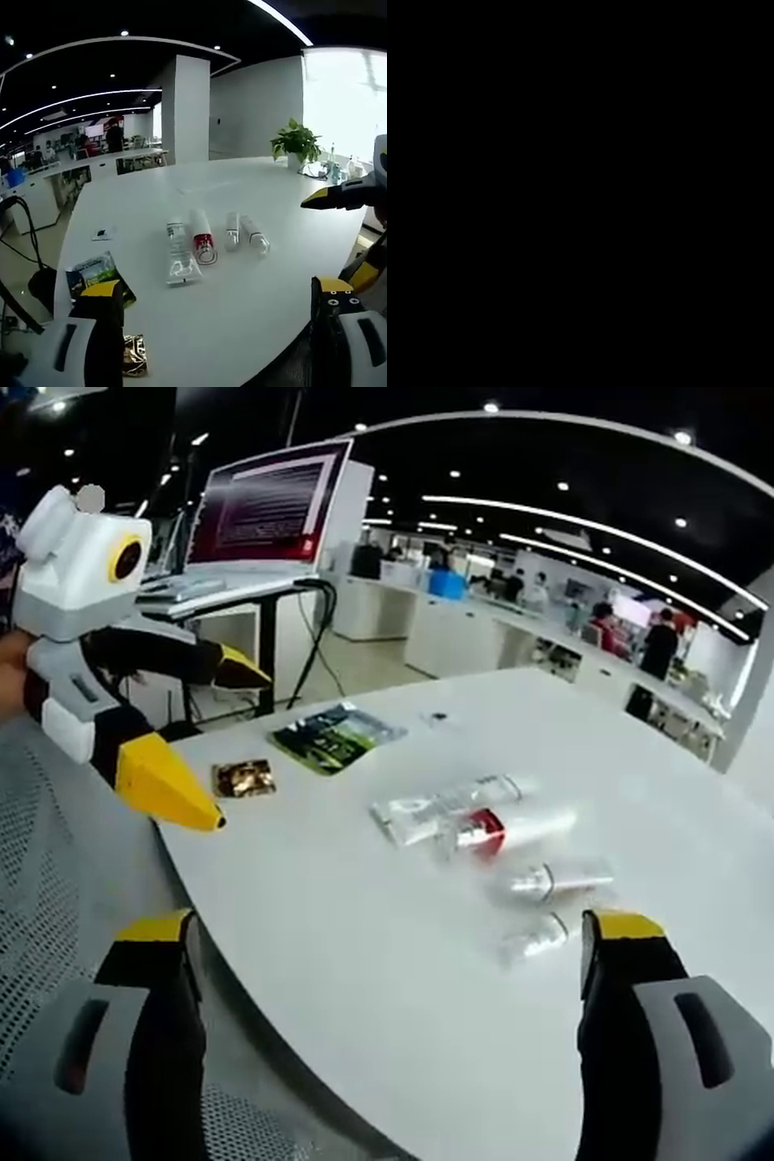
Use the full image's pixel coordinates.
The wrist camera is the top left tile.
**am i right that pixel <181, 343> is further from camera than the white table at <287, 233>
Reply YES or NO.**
NO.

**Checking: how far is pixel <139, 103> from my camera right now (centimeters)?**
Roughly 547.1 cm from the viewpoint.

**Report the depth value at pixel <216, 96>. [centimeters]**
The depth is 339.7 cm.

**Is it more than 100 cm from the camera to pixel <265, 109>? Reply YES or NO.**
YES.

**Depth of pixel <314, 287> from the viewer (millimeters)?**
The depth is 75 mm.

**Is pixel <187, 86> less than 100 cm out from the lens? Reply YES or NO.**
NO.

